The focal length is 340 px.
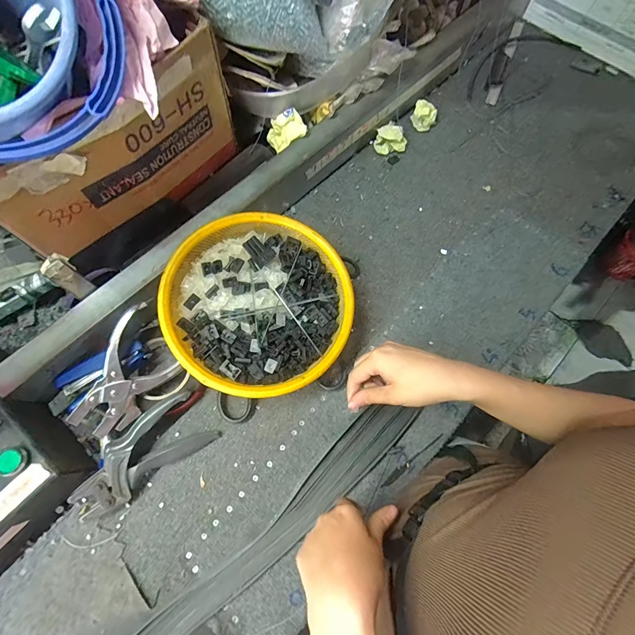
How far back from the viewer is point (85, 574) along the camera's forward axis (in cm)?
40.0

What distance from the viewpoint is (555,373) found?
1607 millimetres

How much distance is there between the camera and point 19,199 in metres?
0.35

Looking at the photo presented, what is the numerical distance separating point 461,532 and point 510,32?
100.1 cm

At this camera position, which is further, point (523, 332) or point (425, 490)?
point (523, 332)

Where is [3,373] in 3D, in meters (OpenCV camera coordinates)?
(-0.365, 0.066, 0.395)

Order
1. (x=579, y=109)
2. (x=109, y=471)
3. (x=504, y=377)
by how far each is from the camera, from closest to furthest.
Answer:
(x=504, y=377)
(x=109, y=471)
(x=579, y=109)

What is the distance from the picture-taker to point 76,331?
419mm

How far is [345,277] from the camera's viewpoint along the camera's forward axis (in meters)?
0.45

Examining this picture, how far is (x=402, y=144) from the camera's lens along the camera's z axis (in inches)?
24.54

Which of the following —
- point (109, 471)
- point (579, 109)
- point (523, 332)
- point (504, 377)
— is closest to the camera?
point (504, 377)

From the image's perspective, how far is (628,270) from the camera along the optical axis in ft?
5.50

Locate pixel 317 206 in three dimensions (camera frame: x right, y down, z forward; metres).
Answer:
(0.001, -0.191, 0.588)

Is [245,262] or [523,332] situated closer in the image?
[245,262]

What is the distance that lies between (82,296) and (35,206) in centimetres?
11.0

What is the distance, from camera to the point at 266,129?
0.58m

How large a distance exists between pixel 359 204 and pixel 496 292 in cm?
26.8

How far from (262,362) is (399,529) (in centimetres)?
24.4

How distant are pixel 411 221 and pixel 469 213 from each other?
0.11m

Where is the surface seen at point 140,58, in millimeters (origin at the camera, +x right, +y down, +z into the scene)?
(-169, -247, 325)

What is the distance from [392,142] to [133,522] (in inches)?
27.76

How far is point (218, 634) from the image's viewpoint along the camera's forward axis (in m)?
0.39

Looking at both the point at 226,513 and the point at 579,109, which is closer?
the point at 226,513
